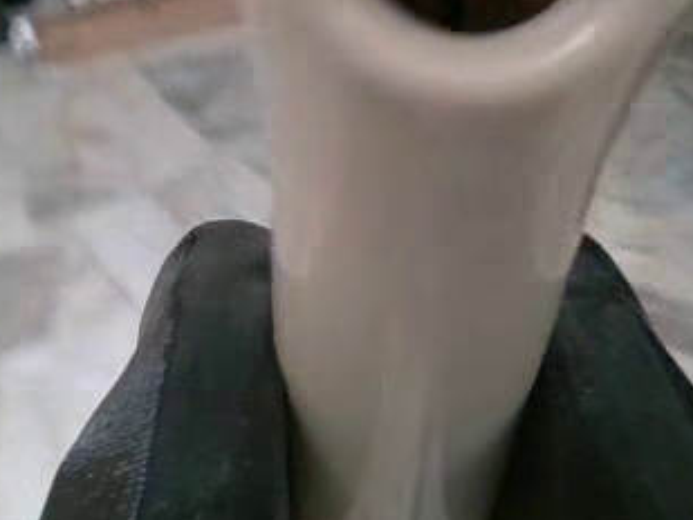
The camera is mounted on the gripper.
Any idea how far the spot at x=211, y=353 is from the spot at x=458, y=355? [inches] Approximately 0.8 in.
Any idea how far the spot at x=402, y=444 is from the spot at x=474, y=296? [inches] Approximately 0.6 in.
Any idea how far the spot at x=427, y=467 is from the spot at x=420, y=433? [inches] Approximately 0.2 in.
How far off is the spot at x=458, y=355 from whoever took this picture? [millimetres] I'd estimate 65 mm.
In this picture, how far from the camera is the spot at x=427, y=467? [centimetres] Looks like 7.4 cm.
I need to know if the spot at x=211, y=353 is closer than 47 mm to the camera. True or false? False.
